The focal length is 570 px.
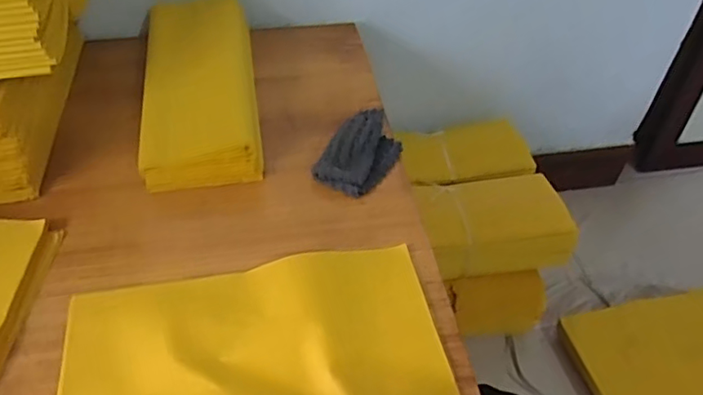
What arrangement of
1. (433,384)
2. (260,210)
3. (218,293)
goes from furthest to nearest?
(260,210) > (218,293) > (433,384)

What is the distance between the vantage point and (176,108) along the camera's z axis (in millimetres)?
606

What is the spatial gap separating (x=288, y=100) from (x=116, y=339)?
1.198ft

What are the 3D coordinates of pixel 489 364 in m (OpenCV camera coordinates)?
(0.238, 0.289, 0.995)

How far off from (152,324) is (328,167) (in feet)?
0.781

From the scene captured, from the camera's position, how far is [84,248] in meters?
0.552

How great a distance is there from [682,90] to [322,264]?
3.166ft

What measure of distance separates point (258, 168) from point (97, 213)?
17.3cm

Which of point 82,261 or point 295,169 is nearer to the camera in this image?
point 82,261

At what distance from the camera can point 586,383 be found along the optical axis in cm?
94.8

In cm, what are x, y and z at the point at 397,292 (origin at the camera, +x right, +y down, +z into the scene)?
(4.1, 8.5, 51.1)

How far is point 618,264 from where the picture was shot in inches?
43.63

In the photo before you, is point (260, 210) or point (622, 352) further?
point (622, 352)

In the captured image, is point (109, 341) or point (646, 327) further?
point (646, 327)

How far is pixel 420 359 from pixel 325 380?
0.264 feet

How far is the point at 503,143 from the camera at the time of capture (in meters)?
0.978

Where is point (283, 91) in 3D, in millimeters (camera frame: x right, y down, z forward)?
(-88, -137, 731)

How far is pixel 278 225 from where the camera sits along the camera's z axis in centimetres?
58.3

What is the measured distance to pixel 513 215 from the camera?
857 millimetres

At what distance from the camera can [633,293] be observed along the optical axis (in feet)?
3.616

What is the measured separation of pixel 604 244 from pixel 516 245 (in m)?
0.365

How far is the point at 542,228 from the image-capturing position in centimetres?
84.4

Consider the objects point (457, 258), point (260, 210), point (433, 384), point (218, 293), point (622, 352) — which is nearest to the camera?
point (433, 384)
